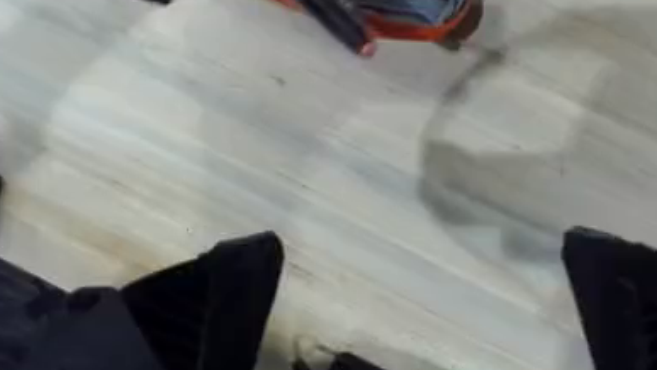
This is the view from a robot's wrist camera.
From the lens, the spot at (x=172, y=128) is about 476 millimetres away.
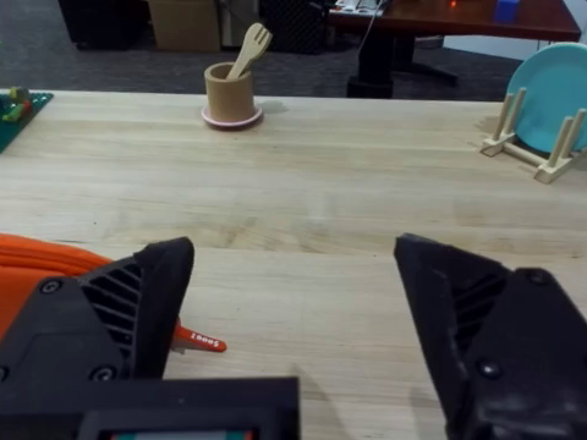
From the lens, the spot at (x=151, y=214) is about 442 millimetres away.
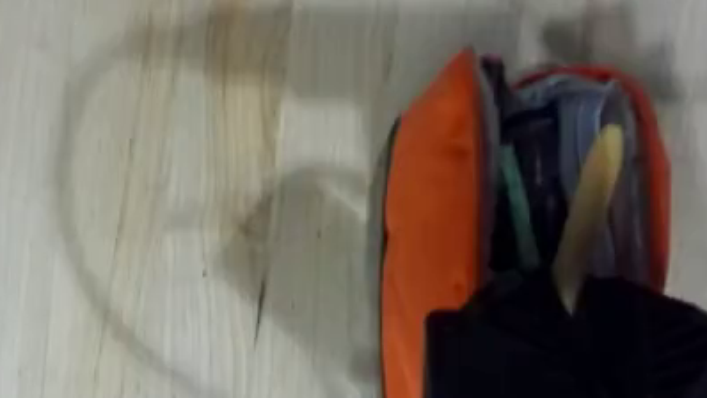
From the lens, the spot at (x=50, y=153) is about 296 millimetres away.
